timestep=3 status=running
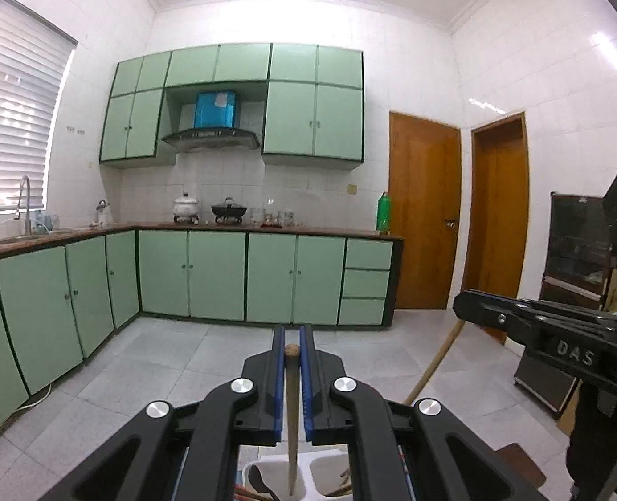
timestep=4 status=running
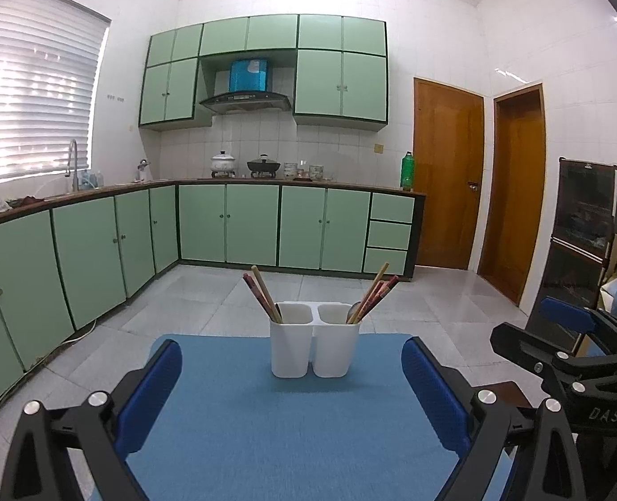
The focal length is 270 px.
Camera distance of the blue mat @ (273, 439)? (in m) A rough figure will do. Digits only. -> 0.3
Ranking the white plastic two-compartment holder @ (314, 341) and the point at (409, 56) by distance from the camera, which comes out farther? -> point at (409, 56)
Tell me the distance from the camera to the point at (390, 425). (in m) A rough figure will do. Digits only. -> 0.3
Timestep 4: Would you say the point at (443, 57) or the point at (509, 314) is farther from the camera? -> point at (443, 57)
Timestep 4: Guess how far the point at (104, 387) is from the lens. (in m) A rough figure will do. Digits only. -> 0.8
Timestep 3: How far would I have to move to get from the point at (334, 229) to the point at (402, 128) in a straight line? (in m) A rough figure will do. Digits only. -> 1.3
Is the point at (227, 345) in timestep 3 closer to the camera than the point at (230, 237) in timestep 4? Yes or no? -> Yes
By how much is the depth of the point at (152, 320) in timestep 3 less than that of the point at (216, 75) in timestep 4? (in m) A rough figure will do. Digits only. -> 0.4
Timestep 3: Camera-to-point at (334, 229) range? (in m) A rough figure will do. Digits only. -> 2.3
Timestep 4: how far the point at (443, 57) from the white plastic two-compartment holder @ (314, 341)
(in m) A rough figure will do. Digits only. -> 3.2
